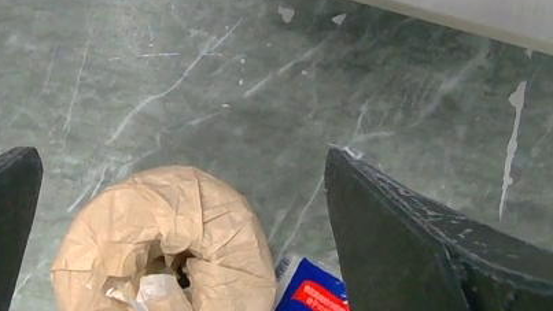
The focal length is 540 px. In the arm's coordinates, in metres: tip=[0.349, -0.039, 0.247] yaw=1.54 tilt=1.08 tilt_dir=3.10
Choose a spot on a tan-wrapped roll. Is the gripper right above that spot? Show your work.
Tan-wrapped roll: at (177, 214)
Spot straight below the gripper: (203, 184)
Offset right in the picture ≈ -0.013 m
Offset up in the picture ≈ -0.014 m
Picture right, in the arm's axes = (cos(yaw), sin(yaw)) = (cos(1.54), sin(1.54)) = (0.031, 1.000)
Picture up, in the arm's axes = (-sin(yaw), cos(yaw)) = (-1.000, 0.031)
Move = offset right × picture right + offset up × picture up = -0.013 × (0.031, 1.000) + (-0.014) × (-1.000, 0.031) = (0.014, -0.013) m
Goal = tip + move = (0.349, -0.039) + (0.014, -0.013) = (0.363, -0.052) m
Length of the move = √(0.014² + (-0.013)²) = 0.019 m
Lined up (within 0.02 m)? 0.019 < 0.02, so yes
